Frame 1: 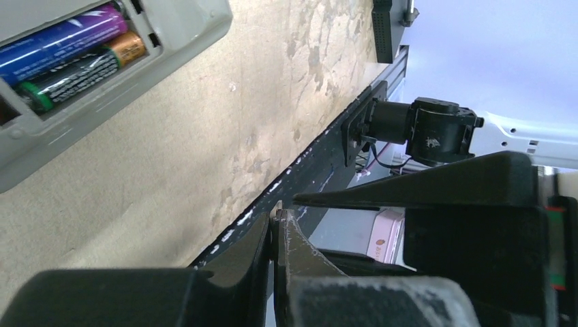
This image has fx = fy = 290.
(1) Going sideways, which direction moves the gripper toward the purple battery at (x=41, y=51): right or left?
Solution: Left.
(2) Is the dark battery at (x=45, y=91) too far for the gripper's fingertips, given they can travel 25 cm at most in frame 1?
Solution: Nope.
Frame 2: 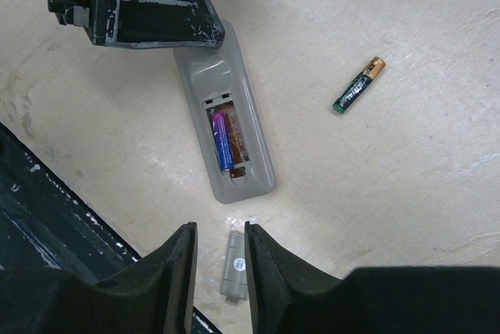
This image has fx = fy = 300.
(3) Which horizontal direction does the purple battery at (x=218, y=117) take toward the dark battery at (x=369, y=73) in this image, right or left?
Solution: Right.
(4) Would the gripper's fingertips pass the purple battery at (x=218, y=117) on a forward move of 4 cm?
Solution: Nope.
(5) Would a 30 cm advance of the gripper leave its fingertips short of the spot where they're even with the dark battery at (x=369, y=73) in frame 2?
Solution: Nope.
